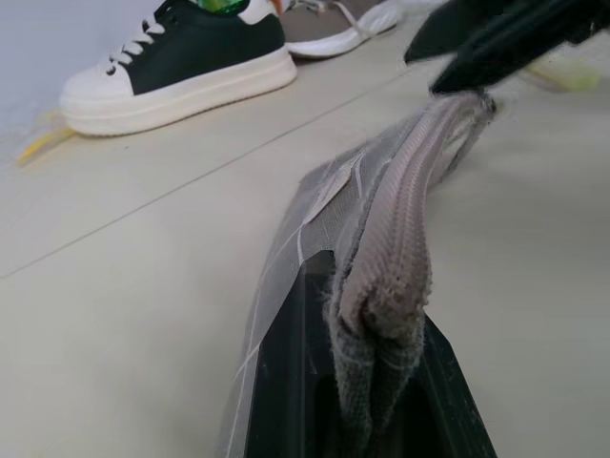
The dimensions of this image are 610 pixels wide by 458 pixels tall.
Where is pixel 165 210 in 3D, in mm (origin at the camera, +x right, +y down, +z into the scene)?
(-98, -14, 266)

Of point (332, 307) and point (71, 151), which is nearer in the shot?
point (332, 307)

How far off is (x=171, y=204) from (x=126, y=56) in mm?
208

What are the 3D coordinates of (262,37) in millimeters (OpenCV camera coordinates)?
(-45, -210, 407)

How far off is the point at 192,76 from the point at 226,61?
0.040 meters

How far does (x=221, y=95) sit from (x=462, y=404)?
0.409m

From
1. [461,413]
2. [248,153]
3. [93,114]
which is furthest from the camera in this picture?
[93,114]

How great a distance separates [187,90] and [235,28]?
0.082m

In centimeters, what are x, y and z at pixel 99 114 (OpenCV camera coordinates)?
(-21.2, -12.0, 38.8)

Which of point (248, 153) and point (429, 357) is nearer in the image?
point (429, 357)

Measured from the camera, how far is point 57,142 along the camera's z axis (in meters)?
0.423

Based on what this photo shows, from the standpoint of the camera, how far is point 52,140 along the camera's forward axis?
0.425m

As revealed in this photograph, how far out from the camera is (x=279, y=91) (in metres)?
0.436

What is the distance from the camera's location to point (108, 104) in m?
0.383

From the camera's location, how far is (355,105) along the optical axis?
1.192 feet

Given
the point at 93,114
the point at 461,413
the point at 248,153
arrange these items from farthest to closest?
1. the point at 93,114
2. the point at 248,153
3. the point at 461,413

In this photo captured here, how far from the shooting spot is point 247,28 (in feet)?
1.295

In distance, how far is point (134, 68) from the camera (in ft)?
1.238

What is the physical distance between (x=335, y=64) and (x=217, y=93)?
0.167m

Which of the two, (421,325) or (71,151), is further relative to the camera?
(71,151)

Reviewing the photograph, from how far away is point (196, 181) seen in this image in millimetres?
291

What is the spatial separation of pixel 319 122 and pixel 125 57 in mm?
212

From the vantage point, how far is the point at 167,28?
1.238 ft
